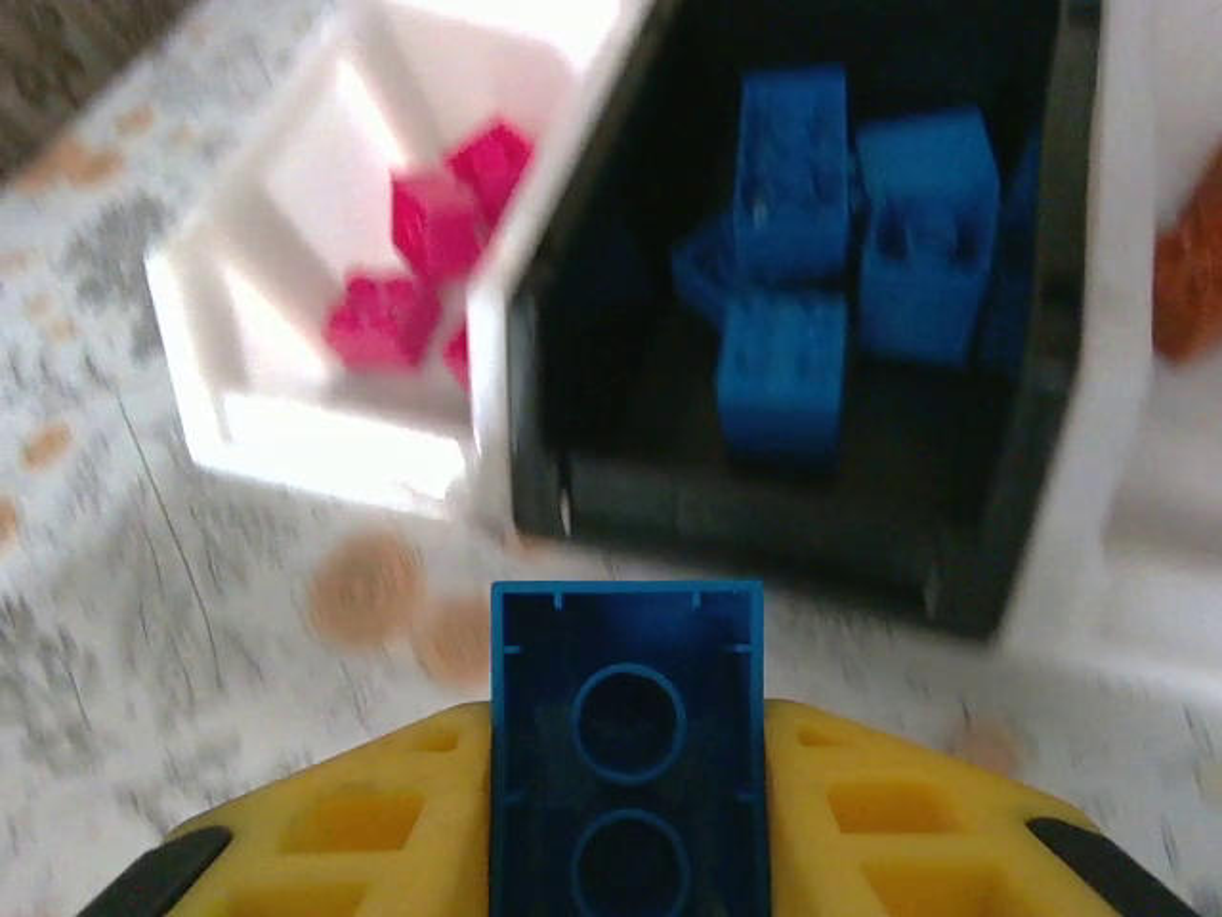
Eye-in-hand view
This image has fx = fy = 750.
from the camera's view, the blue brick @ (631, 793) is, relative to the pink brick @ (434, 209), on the right.
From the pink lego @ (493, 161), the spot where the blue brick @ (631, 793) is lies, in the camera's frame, 5 cm right, 15 cm down and 21 cm back.
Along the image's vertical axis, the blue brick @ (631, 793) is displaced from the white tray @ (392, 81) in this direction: down.
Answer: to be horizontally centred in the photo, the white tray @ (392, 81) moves right.
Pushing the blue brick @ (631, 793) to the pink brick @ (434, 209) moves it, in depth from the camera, farther
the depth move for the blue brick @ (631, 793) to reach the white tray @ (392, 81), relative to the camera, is farther
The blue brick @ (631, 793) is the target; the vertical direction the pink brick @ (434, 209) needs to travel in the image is down.
